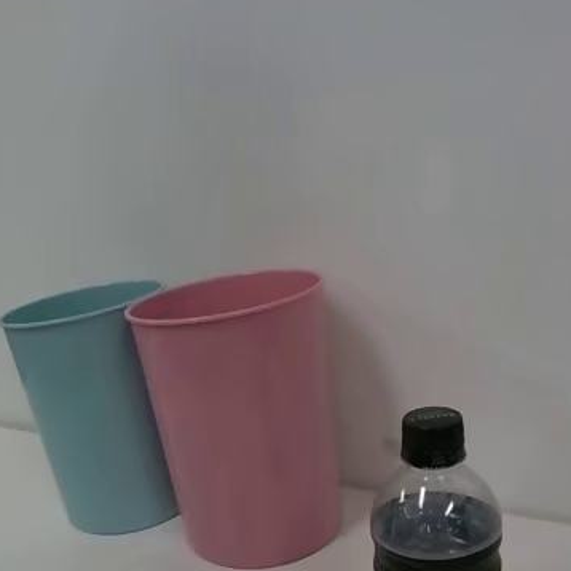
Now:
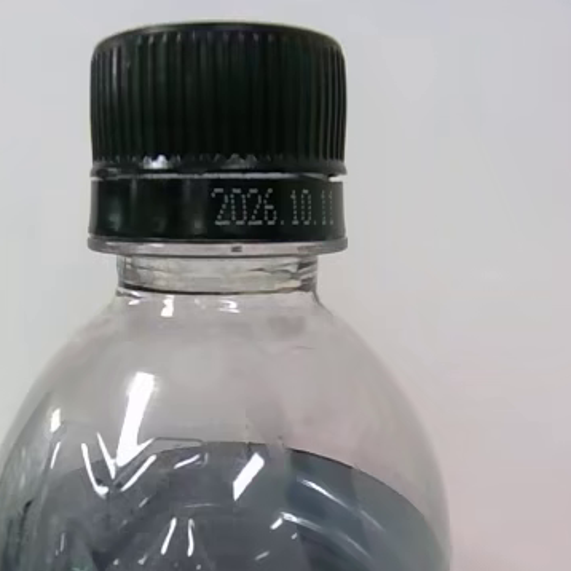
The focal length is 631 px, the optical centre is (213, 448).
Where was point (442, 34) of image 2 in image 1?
out of view
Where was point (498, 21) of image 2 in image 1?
out of view
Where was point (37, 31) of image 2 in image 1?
out of view
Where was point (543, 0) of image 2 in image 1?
out of view
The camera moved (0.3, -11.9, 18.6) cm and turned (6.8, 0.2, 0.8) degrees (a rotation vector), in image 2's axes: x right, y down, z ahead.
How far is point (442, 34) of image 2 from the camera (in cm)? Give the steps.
In image 1: out of view, so can't triangulate
Estimated depth ≈ 27.6 cm
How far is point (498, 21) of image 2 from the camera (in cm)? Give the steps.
In image 1: out of view, so can't triangulate
Estimated depth ≈ 26.4 cm
